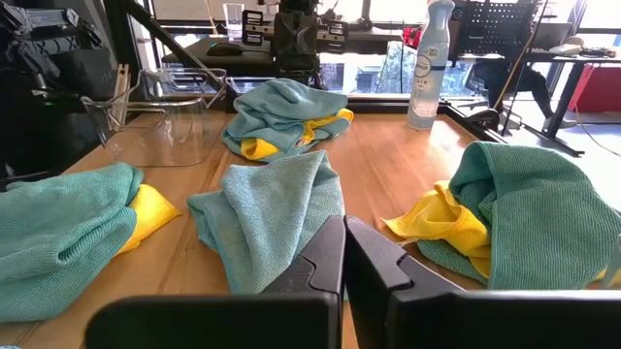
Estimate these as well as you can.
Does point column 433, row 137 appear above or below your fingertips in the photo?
above
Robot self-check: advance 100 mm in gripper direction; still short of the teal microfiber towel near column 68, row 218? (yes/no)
yes
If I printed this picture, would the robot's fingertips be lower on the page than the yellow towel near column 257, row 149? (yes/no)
yes
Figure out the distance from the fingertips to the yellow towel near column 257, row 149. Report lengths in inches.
16 in
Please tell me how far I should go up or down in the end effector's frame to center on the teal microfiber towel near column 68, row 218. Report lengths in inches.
down 3 in
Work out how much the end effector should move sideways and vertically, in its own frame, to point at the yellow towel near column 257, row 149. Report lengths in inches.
left 4 in and down 3 in
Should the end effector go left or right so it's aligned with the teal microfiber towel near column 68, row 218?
left
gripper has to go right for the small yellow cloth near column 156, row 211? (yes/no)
no
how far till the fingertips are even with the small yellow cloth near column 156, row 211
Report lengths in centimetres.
23 cm
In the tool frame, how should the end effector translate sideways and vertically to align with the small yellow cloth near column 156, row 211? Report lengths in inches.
left 8 in and down 4 in
